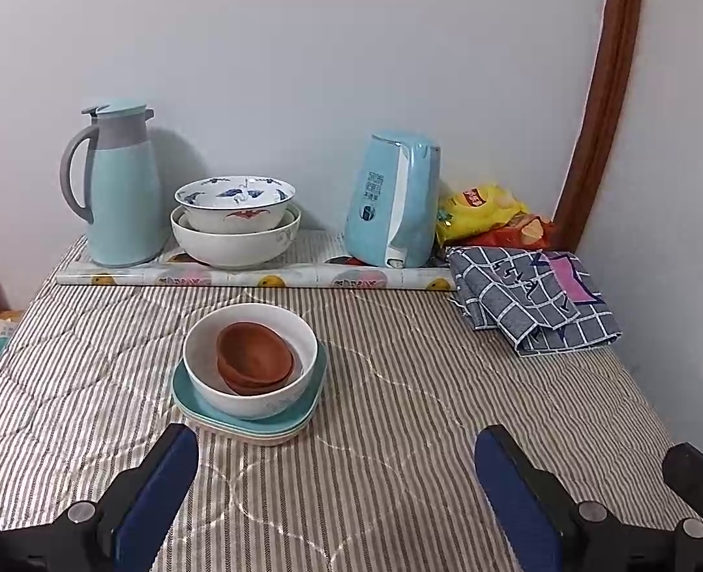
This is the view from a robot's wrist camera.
1. What's the distance from my viewpoint to the blue thermos at pixel [119, 188] in inches?
19.1
2. Which object lies further away from the lens, the point at [143, 258] or the point at [508, 86]?
point at [508, 86]
3. Find the depth of the point at [48, 362]. Give it in inches.
14.6
4. What's the camera's distance to the blue kettle at pixel [396, 201] in inches?
22.3
5. Tell me the distance from the viewpoint to the point at [609, 181]. Give it in inches.
27.3
6. Depth comparison between the point at [105, 280] and the point at [24, 228]: which is farther?
point at [24, 228]
7. In this picture, how far from the camera is the point at [537, 548] in inches?
2.7
